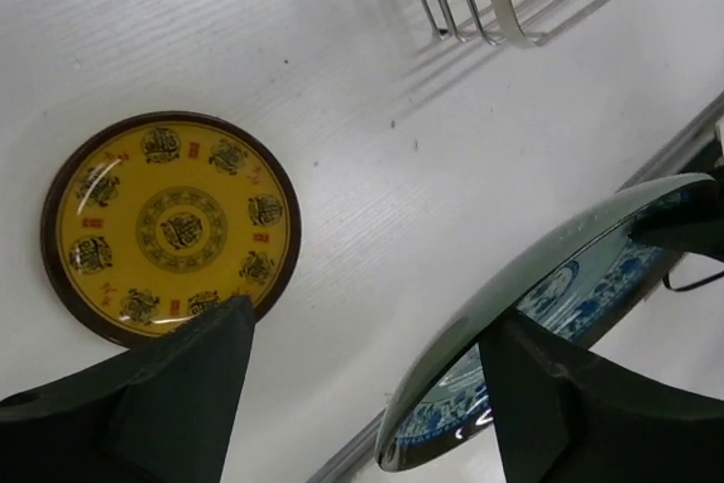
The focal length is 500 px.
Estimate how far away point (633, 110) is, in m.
0.529
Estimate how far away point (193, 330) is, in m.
0.112
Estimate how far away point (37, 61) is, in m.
0.259
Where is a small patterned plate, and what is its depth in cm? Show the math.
Location: (172, 216)
Edges: (42, 251), (295, 195)
Apparent size = √((295 − 42)² + (251 − 195)²) = 259 px
True size ≈ 14.8 cm
Depth = focal length × true size ÷ apparent size = 500 × 14.8 ÷ 259 = 28.6 cm
